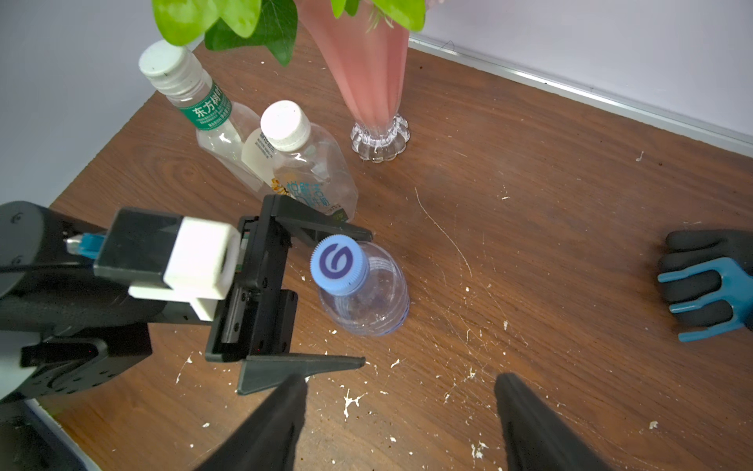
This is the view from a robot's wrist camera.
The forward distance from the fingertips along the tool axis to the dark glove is 22.9 centimetres.
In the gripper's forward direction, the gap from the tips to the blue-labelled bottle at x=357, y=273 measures 7.4 centimetres.
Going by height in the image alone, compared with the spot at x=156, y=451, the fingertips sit higher.
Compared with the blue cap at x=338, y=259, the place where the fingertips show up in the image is lower.
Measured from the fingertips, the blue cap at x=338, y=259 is 8.5 centimetres away.
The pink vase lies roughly 25.5 centimetres from the fingertips.
